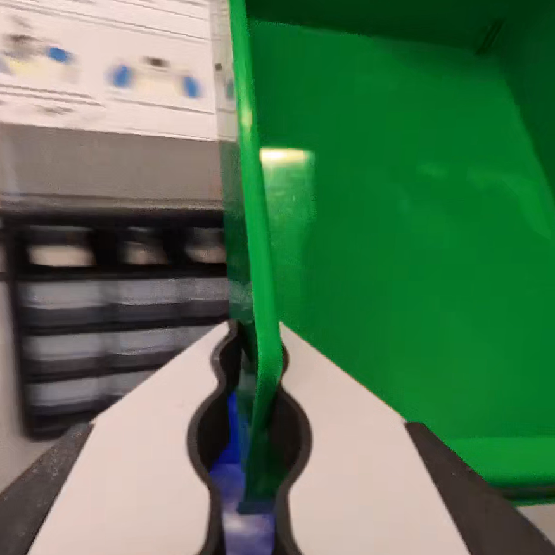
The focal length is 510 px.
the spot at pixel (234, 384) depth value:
12.4 centimeters
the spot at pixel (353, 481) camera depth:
7.9 centimeters
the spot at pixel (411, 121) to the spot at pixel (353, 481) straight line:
26.1 centimeters
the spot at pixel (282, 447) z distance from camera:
10.4 centimeters
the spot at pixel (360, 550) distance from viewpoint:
6.6 centimeters
